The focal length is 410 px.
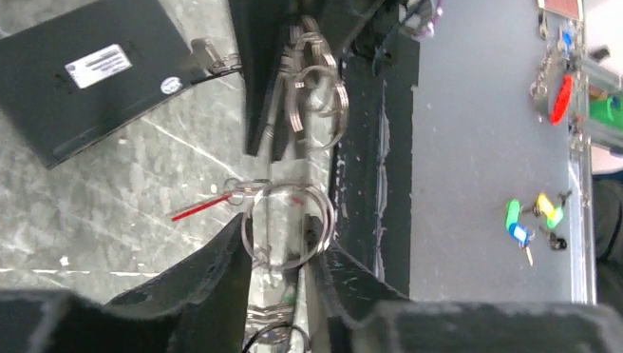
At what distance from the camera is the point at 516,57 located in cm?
69.2

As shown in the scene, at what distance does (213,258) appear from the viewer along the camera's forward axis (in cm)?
9.9

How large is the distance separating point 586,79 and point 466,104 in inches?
14.07

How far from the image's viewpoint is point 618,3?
4.682 ft

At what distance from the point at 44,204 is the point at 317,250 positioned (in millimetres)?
311

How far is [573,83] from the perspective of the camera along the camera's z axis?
0.773m

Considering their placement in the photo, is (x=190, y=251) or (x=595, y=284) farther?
(x=595, y=284)

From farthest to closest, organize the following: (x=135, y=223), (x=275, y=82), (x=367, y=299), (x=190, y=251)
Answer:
(x=190, y=251) > (x=135, y=223) > (x=275, y=82) > (x=367, y=299)

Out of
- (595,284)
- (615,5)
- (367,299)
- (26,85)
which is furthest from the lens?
(615,5)

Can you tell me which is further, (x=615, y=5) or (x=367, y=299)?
(x=615, y=5)

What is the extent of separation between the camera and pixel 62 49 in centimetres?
32.0

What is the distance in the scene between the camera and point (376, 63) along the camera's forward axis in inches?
20.49

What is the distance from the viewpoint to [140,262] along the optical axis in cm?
36.1

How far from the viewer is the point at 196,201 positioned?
1.285 ft

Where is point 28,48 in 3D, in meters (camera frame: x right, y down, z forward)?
(-0.222, -0.100, 0.308)

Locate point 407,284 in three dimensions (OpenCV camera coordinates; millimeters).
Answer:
(120, 135, 517)

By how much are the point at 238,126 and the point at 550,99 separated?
0.592 metres

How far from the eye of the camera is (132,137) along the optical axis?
1.203 ft

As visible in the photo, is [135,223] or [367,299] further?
[135,223]

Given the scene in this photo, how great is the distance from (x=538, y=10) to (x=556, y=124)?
206 mm

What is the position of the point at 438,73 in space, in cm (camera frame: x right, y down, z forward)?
(17.9, -14.5, 58.6)

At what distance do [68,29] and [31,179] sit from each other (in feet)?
0.412

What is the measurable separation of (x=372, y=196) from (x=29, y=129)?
35.7 centimetres
